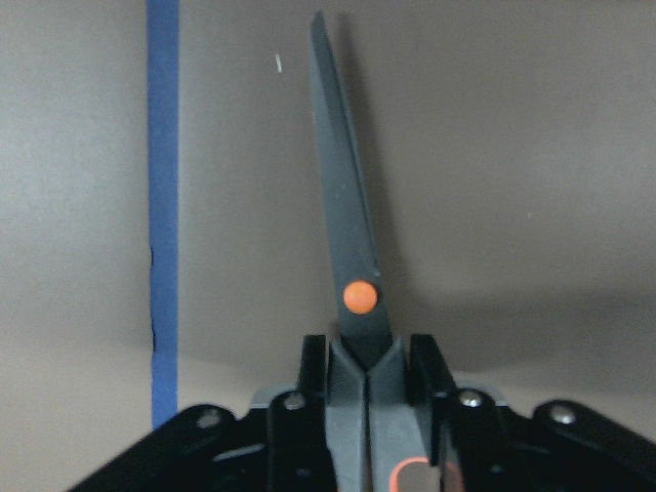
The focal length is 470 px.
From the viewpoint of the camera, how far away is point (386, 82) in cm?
15.3

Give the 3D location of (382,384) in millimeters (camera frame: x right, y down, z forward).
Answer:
(15, 42, 141)

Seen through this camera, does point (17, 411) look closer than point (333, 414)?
No

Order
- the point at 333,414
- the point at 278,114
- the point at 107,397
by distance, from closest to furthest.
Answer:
the point at 333,414
the point at 278,114
the point at 107,397

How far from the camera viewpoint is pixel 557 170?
15.0 centimetres

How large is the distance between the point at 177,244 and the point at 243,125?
0.05m

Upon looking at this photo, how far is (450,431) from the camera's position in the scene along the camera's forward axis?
0.10 meters

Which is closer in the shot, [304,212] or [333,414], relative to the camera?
[333,414]

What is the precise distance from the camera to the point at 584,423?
0.10m

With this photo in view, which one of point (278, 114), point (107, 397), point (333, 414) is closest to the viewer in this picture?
point (333, 414)

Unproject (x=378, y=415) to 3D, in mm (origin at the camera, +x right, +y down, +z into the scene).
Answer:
(14, 51, 140)

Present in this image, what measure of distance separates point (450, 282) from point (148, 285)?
0.11 metres

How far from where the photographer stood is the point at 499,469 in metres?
0.09

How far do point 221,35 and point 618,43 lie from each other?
12.3 centimetres

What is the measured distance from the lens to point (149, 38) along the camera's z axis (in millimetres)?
158

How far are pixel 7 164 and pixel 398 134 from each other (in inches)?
5.54

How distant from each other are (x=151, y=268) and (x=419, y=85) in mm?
114

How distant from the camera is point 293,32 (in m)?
0.15

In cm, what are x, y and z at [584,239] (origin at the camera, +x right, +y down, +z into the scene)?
(8.1, -0.2, 15.1)

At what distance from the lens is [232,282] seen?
171 mm

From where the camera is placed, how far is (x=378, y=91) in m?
0.15

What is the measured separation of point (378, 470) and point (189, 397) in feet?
0.27

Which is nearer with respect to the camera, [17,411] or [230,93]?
[230,93]
